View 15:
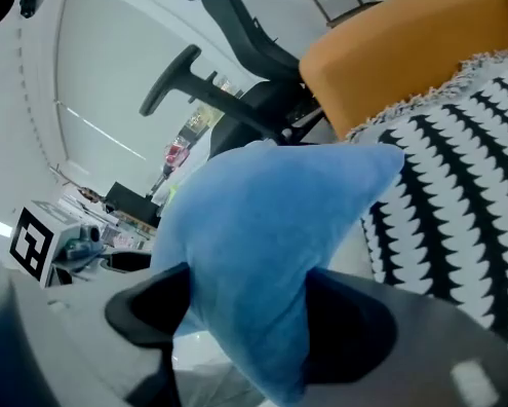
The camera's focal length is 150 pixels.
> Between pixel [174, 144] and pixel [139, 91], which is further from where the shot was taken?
Pixel [174, 144].
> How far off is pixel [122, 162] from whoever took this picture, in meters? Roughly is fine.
2.0 metres.
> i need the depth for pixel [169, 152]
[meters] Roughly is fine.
1.6 metres.
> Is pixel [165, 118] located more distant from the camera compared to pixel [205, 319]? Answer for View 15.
Yes.
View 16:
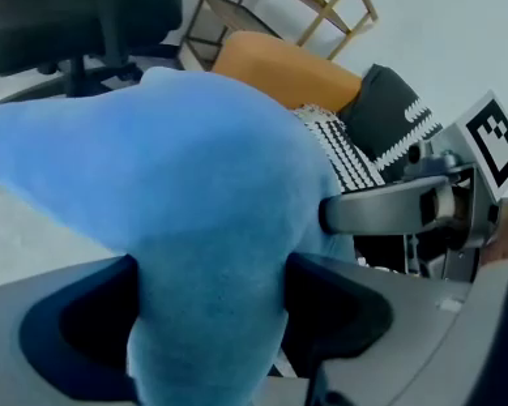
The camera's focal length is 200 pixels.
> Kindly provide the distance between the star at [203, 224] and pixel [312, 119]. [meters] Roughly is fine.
0.5 metres.
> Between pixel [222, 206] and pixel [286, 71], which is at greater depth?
Pixel [286, 71].
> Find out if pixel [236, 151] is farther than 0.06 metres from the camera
Yes.
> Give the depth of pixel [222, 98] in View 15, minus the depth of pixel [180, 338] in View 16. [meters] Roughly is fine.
0.4 metres.
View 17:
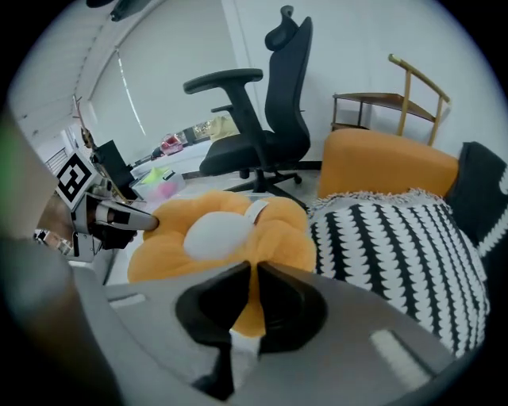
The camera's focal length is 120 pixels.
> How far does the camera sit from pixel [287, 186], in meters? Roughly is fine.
1.0 metres.
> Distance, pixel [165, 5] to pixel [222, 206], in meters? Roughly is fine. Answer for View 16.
0.6 metres.
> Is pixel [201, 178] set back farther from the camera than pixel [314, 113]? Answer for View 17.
Yes.
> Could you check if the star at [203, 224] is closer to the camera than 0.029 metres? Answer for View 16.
No.
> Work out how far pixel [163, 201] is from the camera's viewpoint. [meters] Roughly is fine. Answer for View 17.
1.3 metres.
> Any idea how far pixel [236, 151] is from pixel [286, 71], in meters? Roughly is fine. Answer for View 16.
0.4 metres.
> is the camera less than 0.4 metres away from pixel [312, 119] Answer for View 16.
No.
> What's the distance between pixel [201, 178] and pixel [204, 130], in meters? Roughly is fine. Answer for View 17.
0.6 metres.
